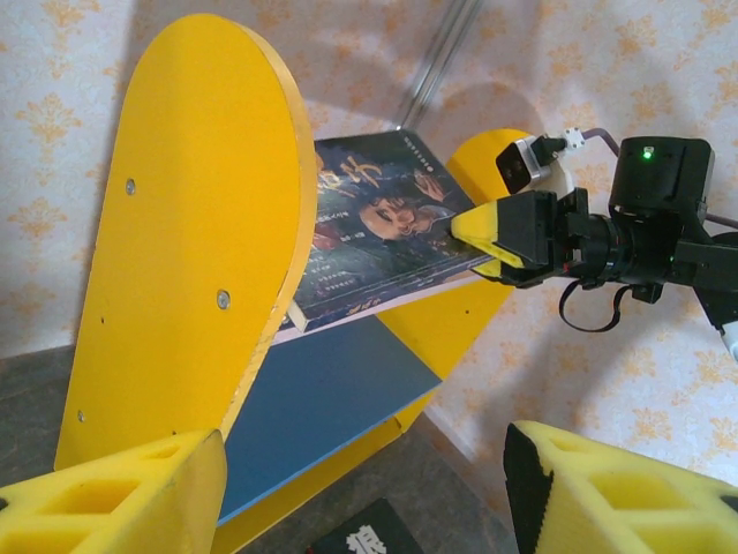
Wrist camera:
depth to pixel (218,174):
10 inches
pixel (549,141) depth (from camera):
15 inches
depth reading for pixel (24,428):
22 inches
